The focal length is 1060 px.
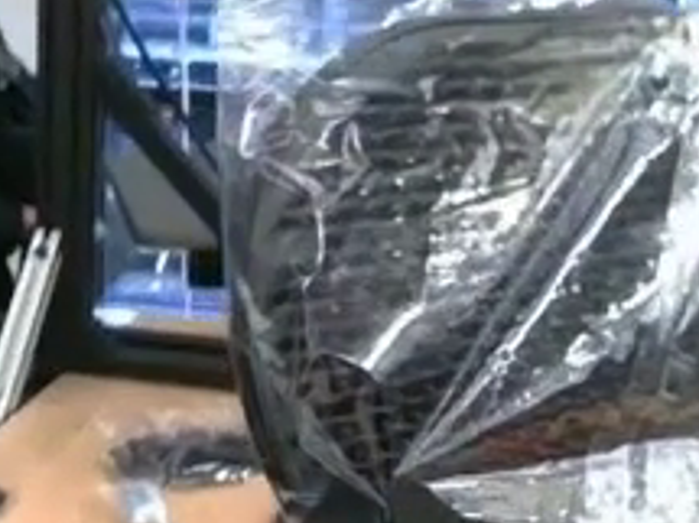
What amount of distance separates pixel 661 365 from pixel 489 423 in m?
0.025

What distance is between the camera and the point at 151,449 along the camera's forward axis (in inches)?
24.59

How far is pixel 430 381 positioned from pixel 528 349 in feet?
0.042

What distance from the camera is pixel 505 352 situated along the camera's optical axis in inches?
4.87

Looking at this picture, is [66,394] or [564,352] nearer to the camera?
[564,352]

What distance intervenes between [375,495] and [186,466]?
20.95 inches

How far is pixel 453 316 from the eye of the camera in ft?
0.403

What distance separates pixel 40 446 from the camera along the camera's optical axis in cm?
63.5

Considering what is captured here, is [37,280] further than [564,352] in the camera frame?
Yes

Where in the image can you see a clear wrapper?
[564, 245]

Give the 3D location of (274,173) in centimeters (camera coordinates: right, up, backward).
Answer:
(-0.9, 1.0, -12.5)

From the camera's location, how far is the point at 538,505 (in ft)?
0.405

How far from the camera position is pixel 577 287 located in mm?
129

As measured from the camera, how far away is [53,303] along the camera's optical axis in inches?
29.94

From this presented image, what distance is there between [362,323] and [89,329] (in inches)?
26.93

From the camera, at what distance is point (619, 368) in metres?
0.129

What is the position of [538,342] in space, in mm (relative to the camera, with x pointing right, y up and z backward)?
(22, -10, -125)
